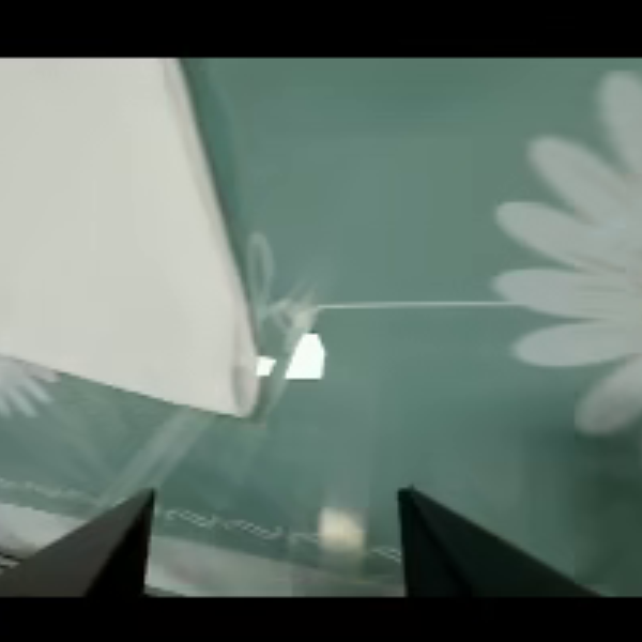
In terms of depth, which comes first from the camera: the spot at (518,345) or the spot at (81,312)?
the spot at (518,345)
I need to know which of the spot at (399,357) and the spot at (24,425) is farther from the camera.
the spot at (24,425)
The spot at (139,207) from the spot at (566,492), distance?
7.0 in
Need depth of the spot at (139,207) from the camera.
10.0 in
Range to the spot at (553,181)?
7.9 in
Estimate how far from the lens the spot at (566,492) is.
10.1 in
how far between the spot at (518,345) and the spot at (553,181)
2.1 in
